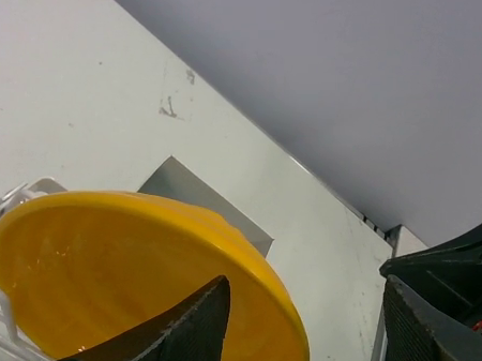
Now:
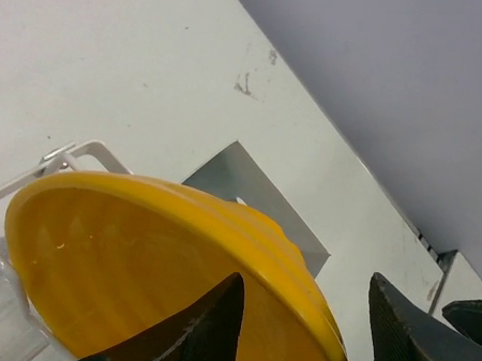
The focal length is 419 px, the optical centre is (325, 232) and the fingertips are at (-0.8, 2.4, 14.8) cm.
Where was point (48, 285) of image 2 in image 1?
[30, 305]
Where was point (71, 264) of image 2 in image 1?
[45, 281]
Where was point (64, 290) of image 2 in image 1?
[44, 309]
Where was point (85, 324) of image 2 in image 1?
[64, 333]
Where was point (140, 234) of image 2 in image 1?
[105, 242]
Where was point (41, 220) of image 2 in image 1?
[16, 248]
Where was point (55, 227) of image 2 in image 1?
[28, 252]
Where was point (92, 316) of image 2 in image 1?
[71, 326]
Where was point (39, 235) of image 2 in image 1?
[15, 262]
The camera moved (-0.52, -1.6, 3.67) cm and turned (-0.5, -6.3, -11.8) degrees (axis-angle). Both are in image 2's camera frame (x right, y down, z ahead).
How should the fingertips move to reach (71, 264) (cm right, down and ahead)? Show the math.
In image 1: (45, 281)
Lens distortion: small
Corrected for the turn = (45, 281) rotated by (0.5, 6.3, 11.8) degrees = (104, 224)
Parallax in y = 224 − 264 = -40 px
Pixels from centre = 224 − 232 = -8 px
Depth = (focal length × move down − pixels from centre × move ahead) / parallax = (419 × (-1.6) − (-8) × 3.67) / (-40) = (-670.4 − (-29.36)) / (-40) = -641.04 / (-40) = 16.0 cm
Right of the camera = (x − centre x) × depth / focal length = (71 − 325) × 16.0 / 419 = -9.7 cm
Down from the camera = (y − centre y) × depth / focal length = (264 − 232) × 16.0 / 419 = 1.2 cm
Offset = (right, down, depth) − fingertips = (-9.7, 1.2, 16.0) − (-0.8, 2.4, 14.8) = (-8.9, -1.2, 1.2) cm
Would closing now pinch that exact spot? no
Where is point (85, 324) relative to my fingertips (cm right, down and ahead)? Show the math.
In image 1: (64, 333)
Lens distortion: small
Corrected for the turn = (64, 333) rotated by (0.5, 6.3, 11.8) degrees = (111, 276)
Parallax in y = 276 − 324 = -48 px
Pixels from centre = 276 − 232 = 44 px
Depth = (focal length × move down − pixels from centre × move ahead) / parallax = (419 × (-1.6) − 44 × 3.67) / (-48) = (-670.4 − 161.48) / (-48) = -831.88 / (-48) = 17.3 cm
Right of the camera = (x − centre x) × depth / focal length = (85 − 325) × 17.3 / 419 = -9.9 cm
Down from the camera = (y − centre y) × depth / focal length = (324 − 232) × 17.3 / 419 = 3.8 cm
Offset = (right, down, depth) − fingertips = (-9.9, 3.8, 17.3) − (-0.8, 2.4, 14.8) = (-9.1, 1.4, 2.5) cm
Would closing now pinch that exact spot? no
